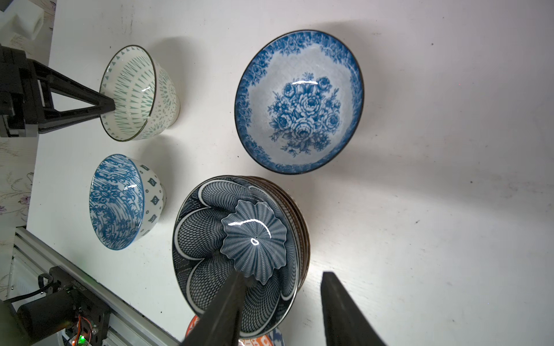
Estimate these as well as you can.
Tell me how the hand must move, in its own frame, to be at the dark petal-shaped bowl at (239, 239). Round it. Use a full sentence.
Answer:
Measured from the fingertips in the gripper frame, the dark petal-shaped bowl at (239, 239) lies 4 centimetres left, 5 centimetres down and 8 centimetres forward.
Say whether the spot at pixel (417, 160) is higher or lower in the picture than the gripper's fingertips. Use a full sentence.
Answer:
The spot at pixel (417, 160) is higher in the picture.
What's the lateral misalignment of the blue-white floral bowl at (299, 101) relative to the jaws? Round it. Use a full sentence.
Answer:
Seen from the wrist camera, the blue-white floral bowl at (299, 101) is offset from the fingertips by 2 centimetres right.
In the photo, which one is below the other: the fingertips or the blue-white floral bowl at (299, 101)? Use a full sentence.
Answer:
The fingertips appear below the blue-white floral bowl at (299, 101) in the photo.
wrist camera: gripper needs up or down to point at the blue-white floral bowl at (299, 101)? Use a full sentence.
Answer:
For the jaws to point directly at the blue-white floral bowl at (299, 101), the camera frame direction is up.
